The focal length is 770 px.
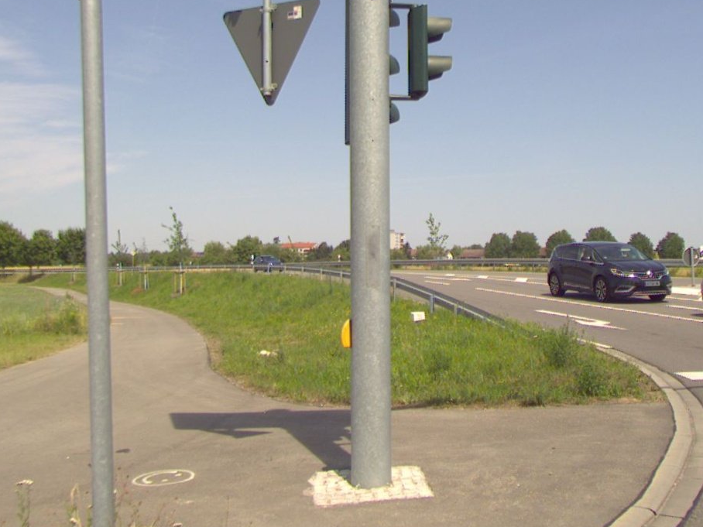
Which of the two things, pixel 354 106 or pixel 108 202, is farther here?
pixel 354 106

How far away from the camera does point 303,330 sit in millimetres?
20686

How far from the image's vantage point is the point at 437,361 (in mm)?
10756

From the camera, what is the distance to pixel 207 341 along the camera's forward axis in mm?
18560

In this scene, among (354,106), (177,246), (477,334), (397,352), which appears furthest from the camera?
(177,246)

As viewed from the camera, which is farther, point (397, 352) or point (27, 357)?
point (27, 357)

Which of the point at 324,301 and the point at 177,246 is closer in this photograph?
the point at 324,301

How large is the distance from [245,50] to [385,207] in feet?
5.60

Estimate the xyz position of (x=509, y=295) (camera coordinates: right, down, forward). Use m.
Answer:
(5.11, 0.97, 24.90)

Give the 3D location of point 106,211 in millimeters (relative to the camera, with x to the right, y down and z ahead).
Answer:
(-895, -183, 2797)

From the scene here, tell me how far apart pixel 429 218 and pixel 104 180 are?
201 ft

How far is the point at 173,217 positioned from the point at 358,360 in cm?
4572

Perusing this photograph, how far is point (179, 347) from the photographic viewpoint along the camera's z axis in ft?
54.0

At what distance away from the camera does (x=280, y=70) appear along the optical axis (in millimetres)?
5650

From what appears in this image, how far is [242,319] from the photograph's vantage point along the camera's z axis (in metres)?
29.2

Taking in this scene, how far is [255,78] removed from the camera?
226 inches

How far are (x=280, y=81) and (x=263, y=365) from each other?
6.77 m

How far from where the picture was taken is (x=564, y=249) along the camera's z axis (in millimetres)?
24000

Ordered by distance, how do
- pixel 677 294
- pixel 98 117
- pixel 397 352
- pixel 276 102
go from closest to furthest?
pixel 98 117
pixel 276 102
pixel 397 352
pixel 677 294

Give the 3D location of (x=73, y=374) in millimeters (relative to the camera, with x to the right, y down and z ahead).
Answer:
(-4267, 1632, 11850)

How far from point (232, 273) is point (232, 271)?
1536mm

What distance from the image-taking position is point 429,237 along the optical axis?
62215 millimetres

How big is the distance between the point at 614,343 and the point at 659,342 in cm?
81
